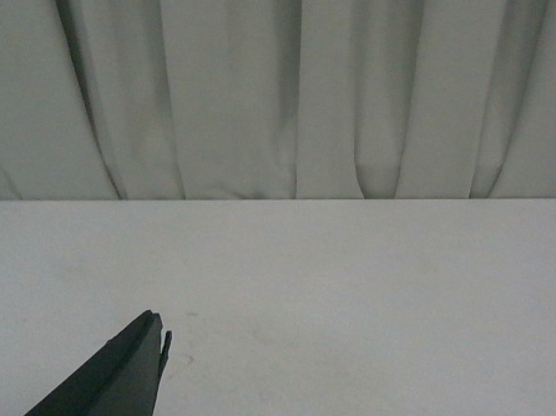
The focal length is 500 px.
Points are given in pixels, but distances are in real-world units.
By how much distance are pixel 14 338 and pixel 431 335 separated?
0.37 meters

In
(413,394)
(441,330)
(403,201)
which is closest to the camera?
(413,394)

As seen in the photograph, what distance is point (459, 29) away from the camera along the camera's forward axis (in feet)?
1.43

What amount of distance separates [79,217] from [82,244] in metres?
0.05

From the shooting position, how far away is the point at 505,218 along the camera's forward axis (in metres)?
0.60

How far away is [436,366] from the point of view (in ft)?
1.32

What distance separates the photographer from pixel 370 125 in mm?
510

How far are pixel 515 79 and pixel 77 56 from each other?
0.43 m

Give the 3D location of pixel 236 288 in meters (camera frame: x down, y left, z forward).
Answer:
(0.081, 0.041, 0.505)

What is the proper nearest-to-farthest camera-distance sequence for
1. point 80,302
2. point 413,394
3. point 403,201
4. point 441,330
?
1. point 413,394
2. point 441,330
3. point 80,302
4. point 403,201

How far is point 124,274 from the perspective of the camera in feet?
1.73

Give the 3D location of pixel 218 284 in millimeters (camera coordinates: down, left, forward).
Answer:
(78, 60, 511)

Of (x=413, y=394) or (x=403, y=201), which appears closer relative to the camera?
(x=413, y=394)

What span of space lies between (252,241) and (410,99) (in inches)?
9.30

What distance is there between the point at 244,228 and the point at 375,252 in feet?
0.52

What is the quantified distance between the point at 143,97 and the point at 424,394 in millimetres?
373

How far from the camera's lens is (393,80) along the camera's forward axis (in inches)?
19.13

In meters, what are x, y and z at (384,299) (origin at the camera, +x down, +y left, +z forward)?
(0.090, -0.105, 0.484)

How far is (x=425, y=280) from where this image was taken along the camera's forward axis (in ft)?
1.68

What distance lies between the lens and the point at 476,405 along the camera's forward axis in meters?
0.37

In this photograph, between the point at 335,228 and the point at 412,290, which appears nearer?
the point at 412,290

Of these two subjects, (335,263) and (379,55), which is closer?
(379,55)

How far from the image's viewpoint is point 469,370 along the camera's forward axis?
0.40 metres
